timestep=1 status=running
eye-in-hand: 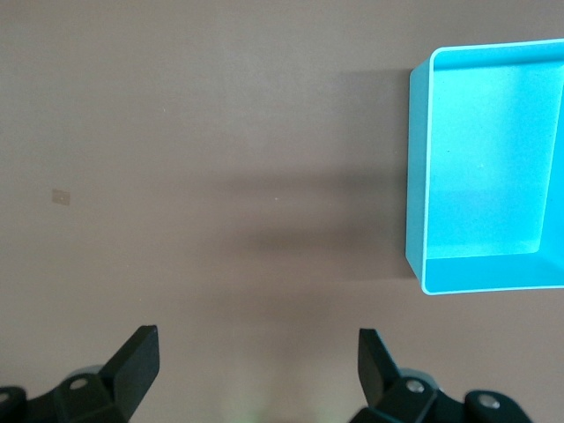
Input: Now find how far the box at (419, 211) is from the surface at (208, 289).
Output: Approximately 366 mm.
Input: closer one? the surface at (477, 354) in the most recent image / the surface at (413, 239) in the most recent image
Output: The surface at (413, 239) in the most recent image.
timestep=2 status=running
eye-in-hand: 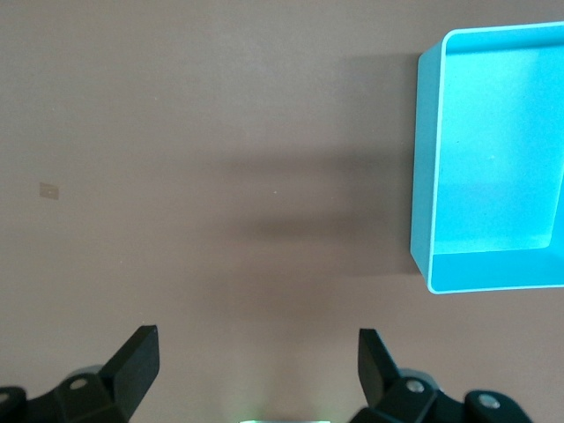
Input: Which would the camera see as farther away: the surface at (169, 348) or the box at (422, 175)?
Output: The surface at (169, 348).
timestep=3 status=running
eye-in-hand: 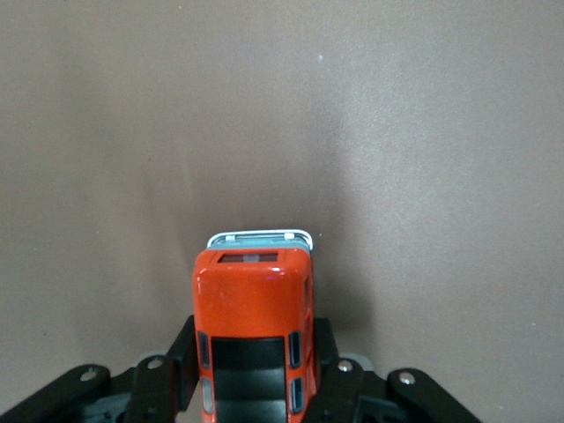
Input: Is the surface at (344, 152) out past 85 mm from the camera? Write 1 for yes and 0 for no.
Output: 1
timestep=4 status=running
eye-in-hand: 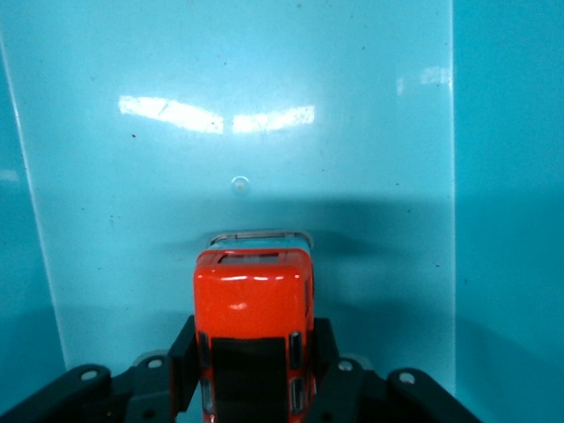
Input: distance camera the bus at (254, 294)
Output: Approximately 125 mm.
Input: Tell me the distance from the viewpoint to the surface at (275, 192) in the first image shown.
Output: Approximately 547 mm.
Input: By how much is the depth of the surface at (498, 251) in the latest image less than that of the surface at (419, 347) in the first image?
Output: 467 mm.
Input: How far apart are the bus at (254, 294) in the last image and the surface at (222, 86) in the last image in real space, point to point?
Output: Approximately 103 mm.
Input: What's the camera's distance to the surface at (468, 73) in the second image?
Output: Approximately 467 mm.
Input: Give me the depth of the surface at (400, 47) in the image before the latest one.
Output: Approximately 161 mm.
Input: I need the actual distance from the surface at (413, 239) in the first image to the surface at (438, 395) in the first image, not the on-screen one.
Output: Approximately 435 mm.
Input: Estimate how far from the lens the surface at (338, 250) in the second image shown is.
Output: Approximately 548 mm.
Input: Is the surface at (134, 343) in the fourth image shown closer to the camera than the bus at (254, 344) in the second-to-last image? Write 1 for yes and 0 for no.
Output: 0
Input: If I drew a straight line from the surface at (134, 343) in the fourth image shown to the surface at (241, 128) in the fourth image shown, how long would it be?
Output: Approximately 131 mm.
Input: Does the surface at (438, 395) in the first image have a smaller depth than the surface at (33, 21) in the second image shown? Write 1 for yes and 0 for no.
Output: 1
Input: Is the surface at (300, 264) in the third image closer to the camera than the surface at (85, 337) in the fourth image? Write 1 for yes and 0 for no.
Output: 1
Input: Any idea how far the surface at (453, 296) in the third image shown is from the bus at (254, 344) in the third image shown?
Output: Approximately 106 mm.
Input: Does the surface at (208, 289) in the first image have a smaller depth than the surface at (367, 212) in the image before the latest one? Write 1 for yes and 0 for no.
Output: 0
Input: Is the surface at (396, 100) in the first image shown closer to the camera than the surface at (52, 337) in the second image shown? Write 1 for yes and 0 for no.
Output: 1
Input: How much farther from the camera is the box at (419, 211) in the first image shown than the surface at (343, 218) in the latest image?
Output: 300 mm.
